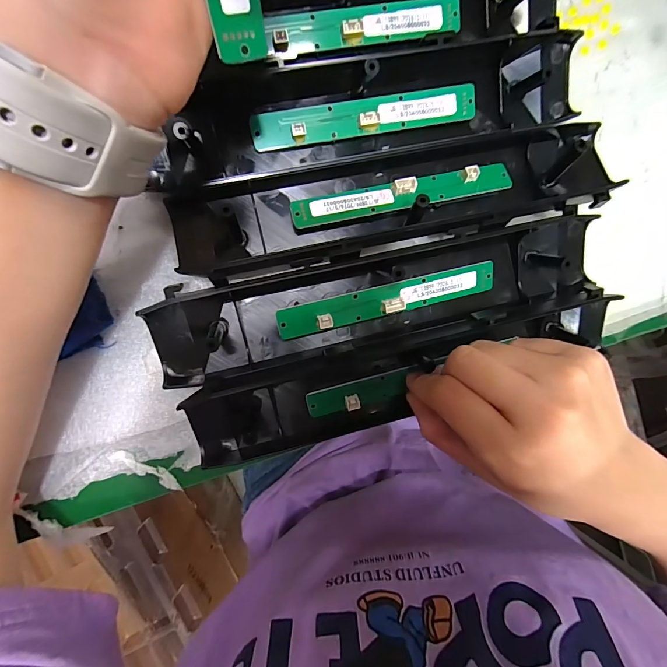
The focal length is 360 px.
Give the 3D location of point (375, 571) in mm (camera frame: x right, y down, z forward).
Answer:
(24, 134, 202)

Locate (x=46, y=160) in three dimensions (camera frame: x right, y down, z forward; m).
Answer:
(-0.068, -0.041, 0.085)

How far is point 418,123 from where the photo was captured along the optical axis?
222mm

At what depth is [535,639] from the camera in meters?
0.161

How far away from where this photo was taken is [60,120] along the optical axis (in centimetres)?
8.2

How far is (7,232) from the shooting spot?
99 mm

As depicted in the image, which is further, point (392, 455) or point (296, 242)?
point (392, 455)

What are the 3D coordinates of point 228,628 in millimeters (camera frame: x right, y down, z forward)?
(-59, 165, 201)

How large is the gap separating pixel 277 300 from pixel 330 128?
107mm

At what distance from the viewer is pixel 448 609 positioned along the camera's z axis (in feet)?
0.601

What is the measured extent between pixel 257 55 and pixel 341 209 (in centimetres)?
9.7

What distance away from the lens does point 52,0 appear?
0.249 ft

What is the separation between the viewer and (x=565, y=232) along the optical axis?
0.233 meters

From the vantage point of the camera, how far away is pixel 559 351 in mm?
172

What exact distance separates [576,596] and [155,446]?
24.1 cm

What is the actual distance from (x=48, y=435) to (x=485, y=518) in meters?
0.272

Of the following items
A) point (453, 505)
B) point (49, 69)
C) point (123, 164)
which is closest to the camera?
point (49, 69)

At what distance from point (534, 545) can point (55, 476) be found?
0.936 feet

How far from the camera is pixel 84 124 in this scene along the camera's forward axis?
86 mm

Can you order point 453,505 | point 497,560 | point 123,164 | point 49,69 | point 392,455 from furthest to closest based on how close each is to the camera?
1. point 392,455
2. point 453,505
3. point 497,560
4. point 123,164
5. point 49,69

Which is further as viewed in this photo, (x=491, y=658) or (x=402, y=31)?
(x=402, y=31)

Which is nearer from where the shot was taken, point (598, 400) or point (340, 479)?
point (598, 400)

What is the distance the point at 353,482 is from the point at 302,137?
28.3 centimetres
